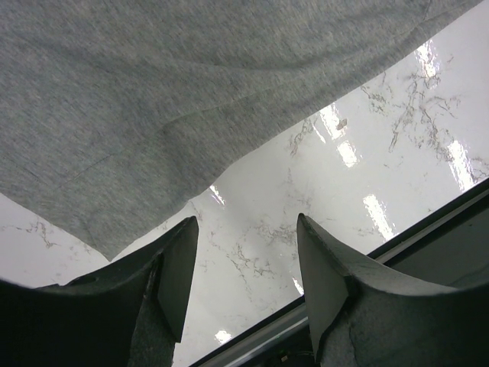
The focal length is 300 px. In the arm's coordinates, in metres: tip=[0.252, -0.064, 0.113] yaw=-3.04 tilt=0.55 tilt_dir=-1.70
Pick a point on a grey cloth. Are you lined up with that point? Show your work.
Grey cloth: pixel (131, 99)
Spot straight below the gripper: (229, 165)
Gap right in the image: about -0.069 m
Gap up in the image: about 0.053 m
Image right, in the arm's axes = (cos(yaw), sin(yaw)) = (cos(-3.04), sin(-3.04)) = (-0.995, -0.101)
Image up, in the arm's axes = (-sin(yaw), cos(yaw)) = (0.101, -0.995)
Move = gap right * image right + gap up * image up = -0.069 * (-0.995, -0.101) + 0.053 * (0.101, -0.995) = (0.074, -0.046) m
New position = tip + move = (0.252, -0.064) + (0.074, -0.046) = (0.326, -0.110) m
Distance to move = sqrt(0.074^2 + (-0.046)^2) = 0.087 m
Lined up (within 0.02 m)? 0.087 >= 0.02, so no
